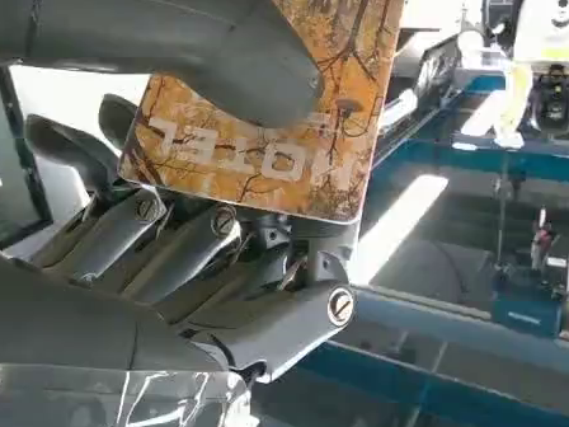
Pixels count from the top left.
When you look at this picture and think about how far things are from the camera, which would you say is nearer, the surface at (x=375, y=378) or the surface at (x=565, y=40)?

The surface at (x=565, y=40)

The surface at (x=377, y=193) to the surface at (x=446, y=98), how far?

9.2 feet

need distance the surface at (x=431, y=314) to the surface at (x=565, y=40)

4.6 feet

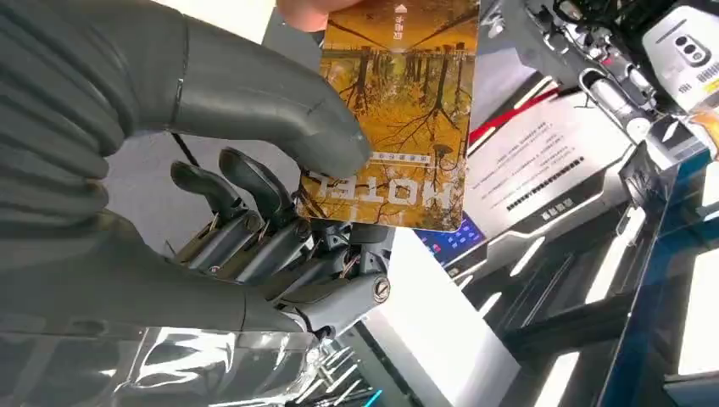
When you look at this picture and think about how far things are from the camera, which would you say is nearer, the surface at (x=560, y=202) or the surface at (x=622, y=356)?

The surface at (x=622, y=356)

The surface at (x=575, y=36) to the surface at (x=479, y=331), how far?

10.6 feet

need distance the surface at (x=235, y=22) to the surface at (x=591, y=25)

5.7 feet

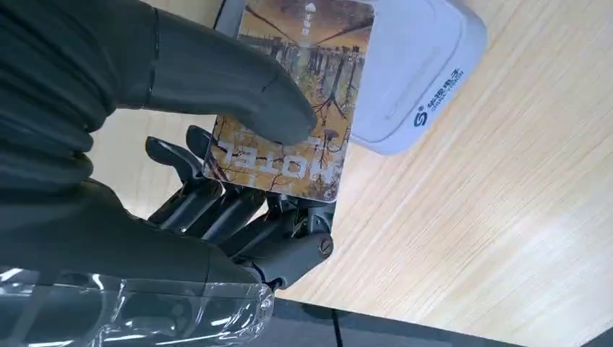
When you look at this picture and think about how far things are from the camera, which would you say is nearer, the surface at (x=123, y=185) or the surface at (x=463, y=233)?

The surface at (x=123, y=185)

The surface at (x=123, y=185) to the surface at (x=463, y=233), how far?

0.9 feet

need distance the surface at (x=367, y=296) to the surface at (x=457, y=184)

0.5 feet

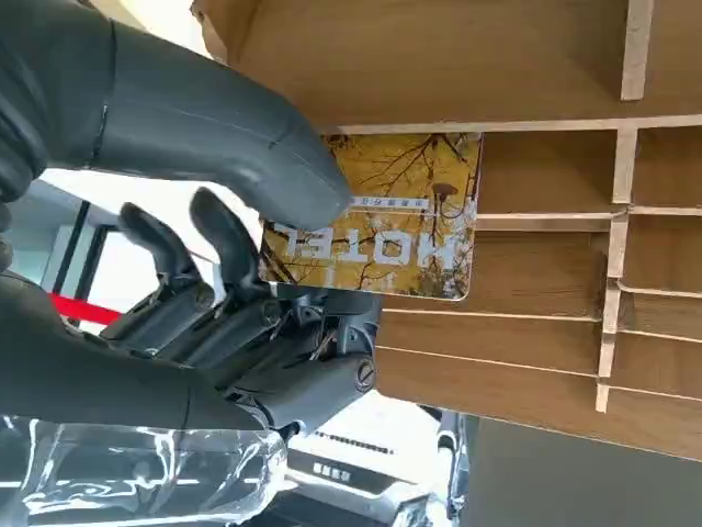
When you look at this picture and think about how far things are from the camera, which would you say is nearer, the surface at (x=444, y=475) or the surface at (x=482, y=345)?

The surface at (x=482, y=345)

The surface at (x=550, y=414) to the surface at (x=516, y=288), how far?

0.2 feet

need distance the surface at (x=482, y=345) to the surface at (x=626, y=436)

0.2 feet

